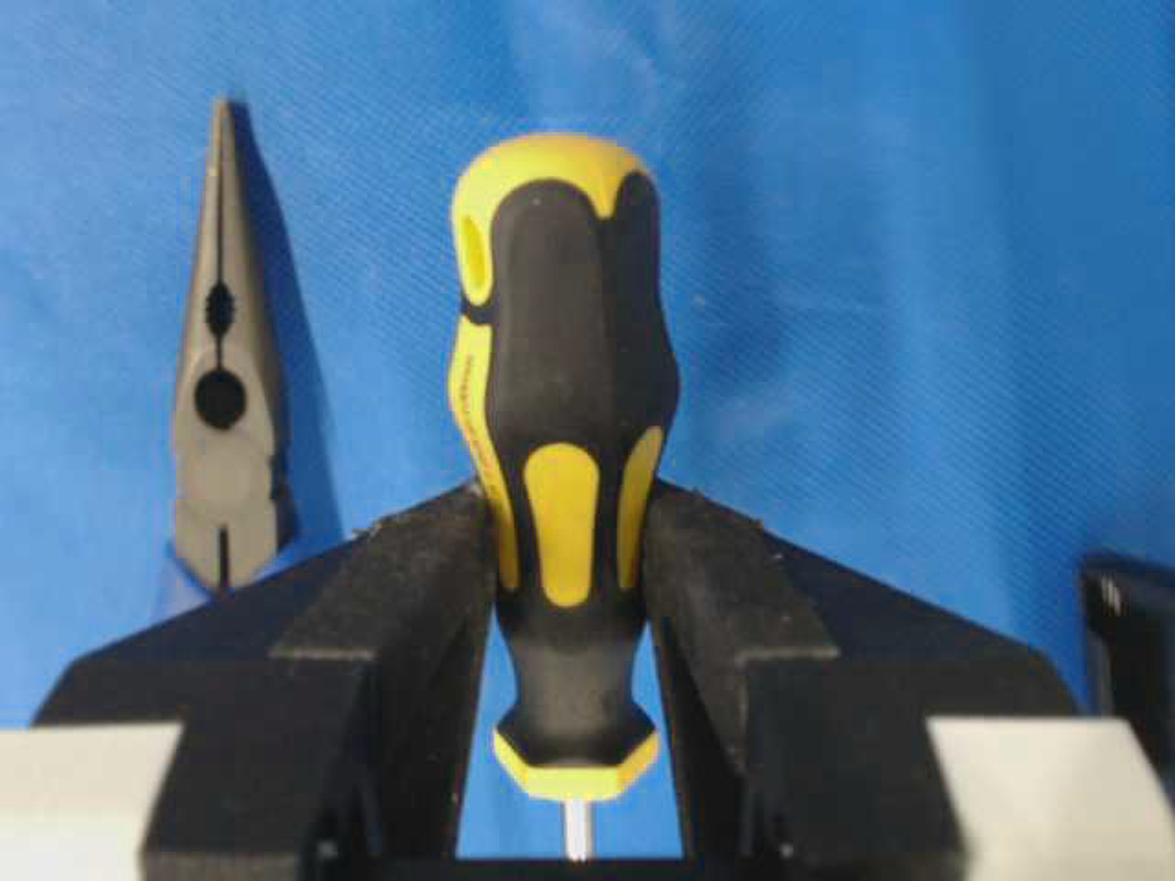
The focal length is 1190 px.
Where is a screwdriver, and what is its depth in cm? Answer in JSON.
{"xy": [564, 368], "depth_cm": 12.1}
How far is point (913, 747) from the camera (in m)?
0.078
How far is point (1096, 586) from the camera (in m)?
0.188
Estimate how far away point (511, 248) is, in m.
0.119
